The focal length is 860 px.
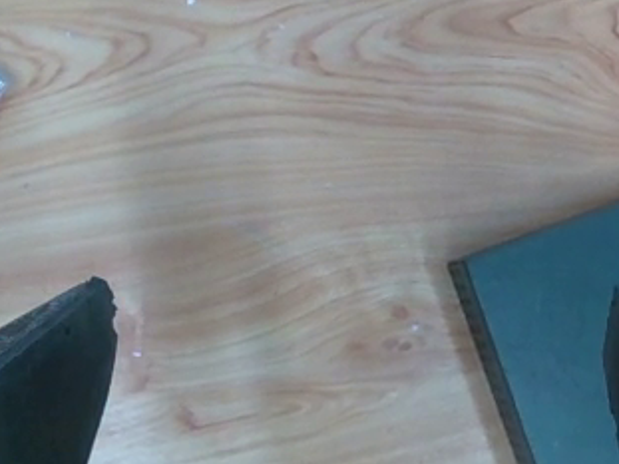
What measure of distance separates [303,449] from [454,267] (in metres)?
0.078

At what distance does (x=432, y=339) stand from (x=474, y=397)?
24 mm

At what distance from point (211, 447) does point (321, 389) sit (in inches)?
1.58

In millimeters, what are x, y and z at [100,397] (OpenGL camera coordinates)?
(-34, -27, -145)

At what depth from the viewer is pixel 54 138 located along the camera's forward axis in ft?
0.946

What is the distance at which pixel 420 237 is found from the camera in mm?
294

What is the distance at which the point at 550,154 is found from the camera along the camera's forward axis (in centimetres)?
29.9

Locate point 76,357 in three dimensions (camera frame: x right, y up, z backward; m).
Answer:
(-0.035, -0.019, -0.133)

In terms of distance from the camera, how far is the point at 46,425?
0.120 m

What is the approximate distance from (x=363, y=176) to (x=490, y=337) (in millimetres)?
70

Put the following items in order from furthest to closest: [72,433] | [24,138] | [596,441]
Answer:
[24,138], [596,441], [72,433]

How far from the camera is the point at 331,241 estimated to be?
0.292 meters

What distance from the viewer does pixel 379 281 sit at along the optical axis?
0.959 feet

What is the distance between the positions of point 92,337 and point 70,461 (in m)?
0.019

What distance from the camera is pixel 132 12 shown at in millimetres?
293

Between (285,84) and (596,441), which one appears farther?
(285,84)

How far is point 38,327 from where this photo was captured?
12.1 cm

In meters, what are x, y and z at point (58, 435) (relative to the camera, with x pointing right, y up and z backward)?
(-0.035, -0.029, -0.125)

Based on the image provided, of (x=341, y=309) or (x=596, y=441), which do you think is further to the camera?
(x=341, y=309)

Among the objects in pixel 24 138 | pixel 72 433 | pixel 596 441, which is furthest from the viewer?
pixel 24 138

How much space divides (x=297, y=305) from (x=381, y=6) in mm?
108

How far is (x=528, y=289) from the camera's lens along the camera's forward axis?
269 mm

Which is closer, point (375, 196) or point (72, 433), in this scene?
point (72, 433)
